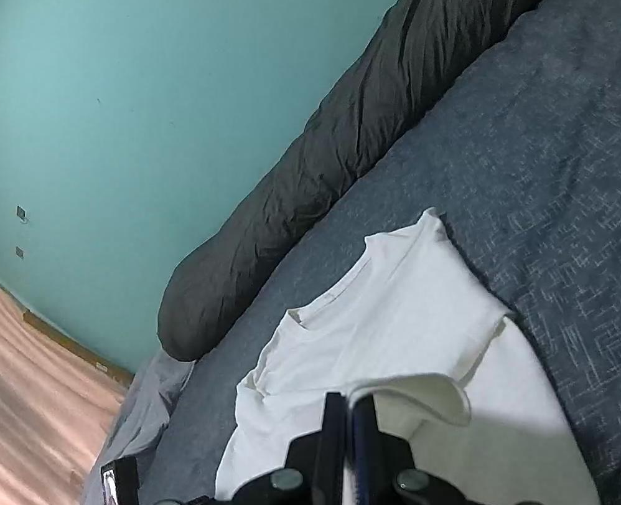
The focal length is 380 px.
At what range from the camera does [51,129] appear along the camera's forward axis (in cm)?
121.6

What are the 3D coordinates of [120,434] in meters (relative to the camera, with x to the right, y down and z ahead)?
(-0.796, 0.705, 1.289)

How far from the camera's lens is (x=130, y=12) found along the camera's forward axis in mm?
966

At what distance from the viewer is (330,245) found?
30.07 inches

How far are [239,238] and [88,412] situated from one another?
1.48m

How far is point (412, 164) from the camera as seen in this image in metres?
0.65

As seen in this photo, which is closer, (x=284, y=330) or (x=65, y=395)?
(x=284, y=330)

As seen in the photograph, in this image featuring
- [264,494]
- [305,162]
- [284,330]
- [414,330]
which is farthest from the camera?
[305,162]

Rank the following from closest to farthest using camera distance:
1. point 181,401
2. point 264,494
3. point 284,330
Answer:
1. point 264,494
2. point 284,330
3. point 181,401

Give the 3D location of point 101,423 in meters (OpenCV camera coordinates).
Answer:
(-1.152, 0.864, 1.688)

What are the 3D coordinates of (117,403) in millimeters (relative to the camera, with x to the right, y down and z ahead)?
(-1091, 787, 1804)

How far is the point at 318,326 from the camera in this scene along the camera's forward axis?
527 millimetres

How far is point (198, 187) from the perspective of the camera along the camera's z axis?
1.25 metres

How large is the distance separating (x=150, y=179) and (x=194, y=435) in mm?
885

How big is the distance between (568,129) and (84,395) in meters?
2.25

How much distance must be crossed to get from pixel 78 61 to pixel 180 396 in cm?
125.8

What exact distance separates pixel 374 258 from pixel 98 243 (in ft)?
4.58

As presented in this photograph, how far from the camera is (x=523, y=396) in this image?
0.17 meters

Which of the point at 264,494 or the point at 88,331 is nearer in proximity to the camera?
the point at 264,494

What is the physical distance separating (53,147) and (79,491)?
5.223 ft

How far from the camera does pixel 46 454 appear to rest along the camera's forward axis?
1.40 m

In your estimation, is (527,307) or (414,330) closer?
(527,307)

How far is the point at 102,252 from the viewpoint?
4.869 feet
